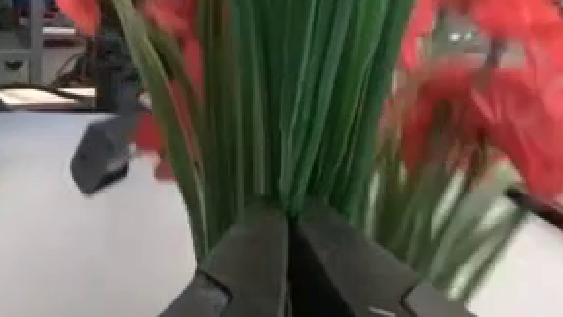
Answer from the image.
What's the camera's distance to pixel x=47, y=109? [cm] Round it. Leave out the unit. 72
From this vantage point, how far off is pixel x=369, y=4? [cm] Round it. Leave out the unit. 11
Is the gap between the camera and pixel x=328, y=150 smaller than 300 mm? Yep
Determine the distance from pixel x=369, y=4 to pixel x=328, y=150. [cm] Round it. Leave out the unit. 3
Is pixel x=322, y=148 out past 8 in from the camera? Nope
